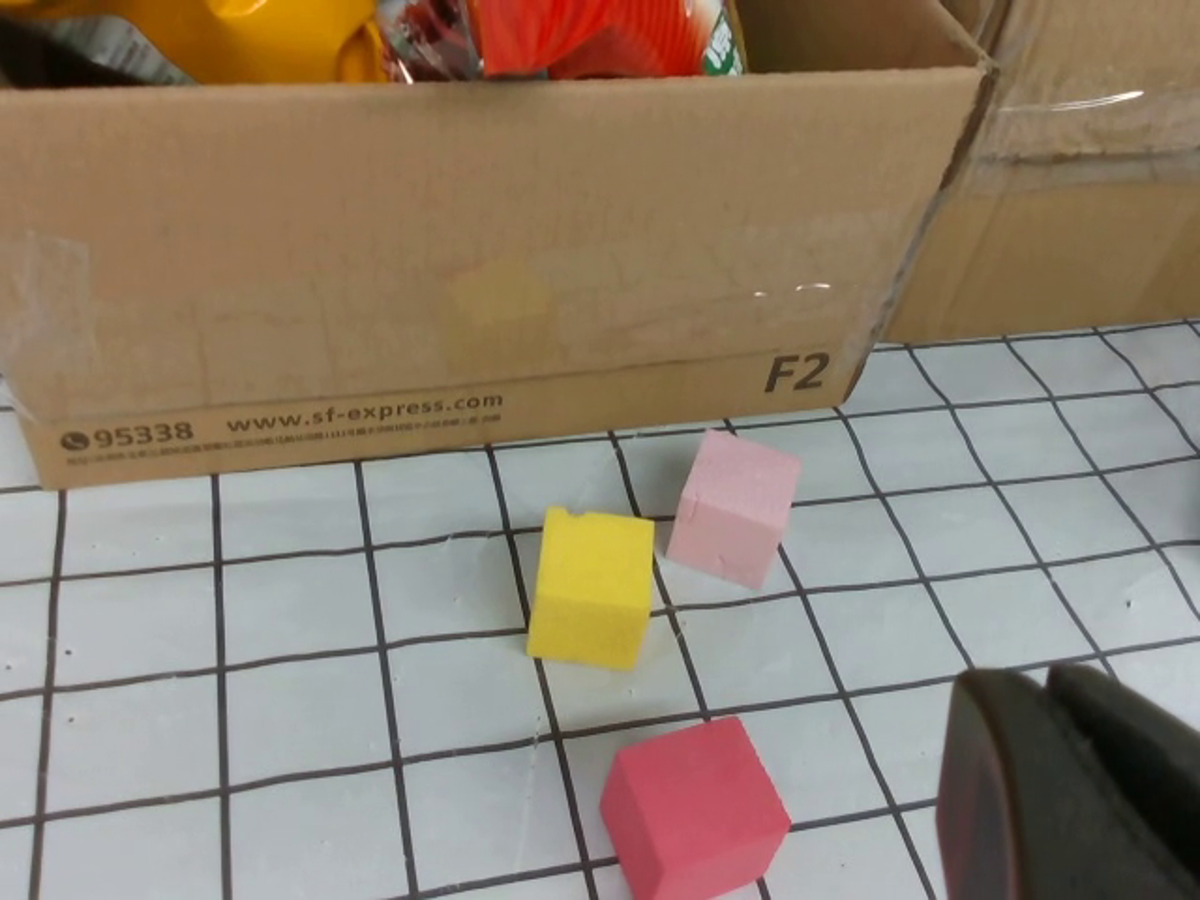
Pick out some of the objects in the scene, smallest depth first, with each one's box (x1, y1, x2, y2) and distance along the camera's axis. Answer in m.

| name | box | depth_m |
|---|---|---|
| pink cube | [600, 718, 791, 900] | 0.311 |
| cardboard box | [0, 0, 988, 488] | 0.341 |
| yellow plastic object | [0, 0, 388, 84] | 0.360 |
| yellow cube | [527, 508, 654, 669] | 0.365 |
| red plastic package | [381, 0, 744, 81] | 0.380 |
| pink cube | [668, 431, 801, 589] | 0.394 |
| cardboard box | [887, 0, 1200, 343] | 0.468 |

